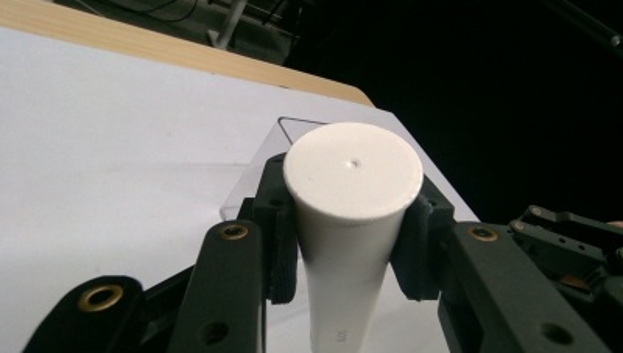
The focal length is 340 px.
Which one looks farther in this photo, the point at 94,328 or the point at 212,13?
the point at 212,13

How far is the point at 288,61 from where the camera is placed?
1.515 m

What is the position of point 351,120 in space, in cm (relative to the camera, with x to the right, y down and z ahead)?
(6.4, -8.9, 53.9)

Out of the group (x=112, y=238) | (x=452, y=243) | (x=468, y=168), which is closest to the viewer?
(x=452, y=243)

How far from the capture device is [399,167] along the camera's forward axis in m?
0.086

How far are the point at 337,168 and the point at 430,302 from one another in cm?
32.3

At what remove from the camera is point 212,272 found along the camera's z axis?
6.2 cm

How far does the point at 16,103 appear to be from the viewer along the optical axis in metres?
0.243

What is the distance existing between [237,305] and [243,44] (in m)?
2.142

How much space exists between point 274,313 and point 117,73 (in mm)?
262

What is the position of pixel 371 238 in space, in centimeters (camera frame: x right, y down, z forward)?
(1.5, 1.5, 8.2)

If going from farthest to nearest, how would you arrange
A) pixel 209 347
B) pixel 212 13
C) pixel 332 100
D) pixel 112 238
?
pixel 212 13
pixel 332 100
pixel 112 238
pixel 209 347

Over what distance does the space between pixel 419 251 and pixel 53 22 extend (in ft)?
1.404

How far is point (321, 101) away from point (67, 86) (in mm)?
329

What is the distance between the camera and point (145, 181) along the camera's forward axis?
0.259 metres

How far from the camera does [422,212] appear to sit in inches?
3.22

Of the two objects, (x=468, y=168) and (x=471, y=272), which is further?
(x=468, y=168)

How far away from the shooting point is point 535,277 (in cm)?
6.0

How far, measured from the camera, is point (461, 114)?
1.015 m

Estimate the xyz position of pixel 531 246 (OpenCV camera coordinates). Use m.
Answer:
(0.133, 0.042, 0.200)

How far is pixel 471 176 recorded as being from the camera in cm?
100.2

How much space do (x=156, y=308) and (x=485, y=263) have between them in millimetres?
65
